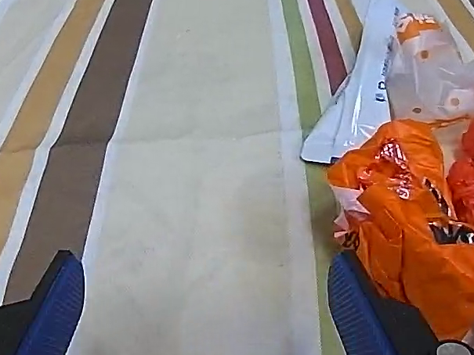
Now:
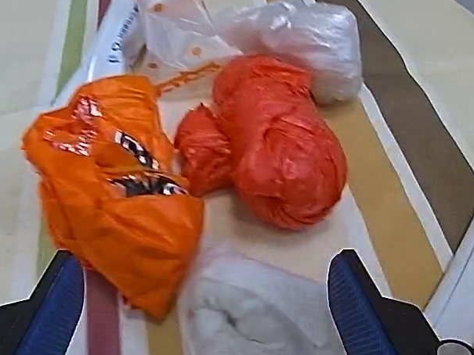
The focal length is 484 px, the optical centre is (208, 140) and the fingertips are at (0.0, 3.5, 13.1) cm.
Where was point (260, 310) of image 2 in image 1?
out of view
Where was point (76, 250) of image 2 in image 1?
[397, 291]
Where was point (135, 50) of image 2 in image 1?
[399, 92]
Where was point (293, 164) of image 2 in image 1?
out of view
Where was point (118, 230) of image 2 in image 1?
[456, 276]
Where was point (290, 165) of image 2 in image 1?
out of view
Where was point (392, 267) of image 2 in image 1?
out of view
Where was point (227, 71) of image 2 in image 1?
out of view
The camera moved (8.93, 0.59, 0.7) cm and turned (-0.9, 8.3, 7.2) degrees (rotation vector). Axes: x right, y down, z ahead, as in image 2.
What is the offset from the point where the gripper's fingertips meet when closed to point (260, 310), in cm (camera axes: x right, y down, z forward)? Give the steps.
In image 1: out of view, so can't triangulate
Depth by eye ~ 12.6 cm
Right of the camera ~ 1.4 cm
Down from the camera ~ 4.6 cm
Offset = (right, down, depth) - fingertips = (1.4, 4.6, 12.6) - (0.0, 3.5, 13.1) = (1.4, 1.1, -0.5) cm
Is that point where the fingertips would close? yes
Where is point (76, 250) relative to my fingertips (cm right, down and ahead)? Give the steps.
In image 1: (397, 291)
Lens distortion: too large to triangulate
Depth by eye ~ 15.1 cm
Right of the camera ~ -4.3 cm
Down from the camera ~ 3.6 cm
Offset = (right, down, depth) - fingertips = (-4.3, 3.6, 15.1) - (0.0, 3.5, 13.1) = (-4.3, 0.1, 2.0) cm
Is that point where the fingertips would close? no
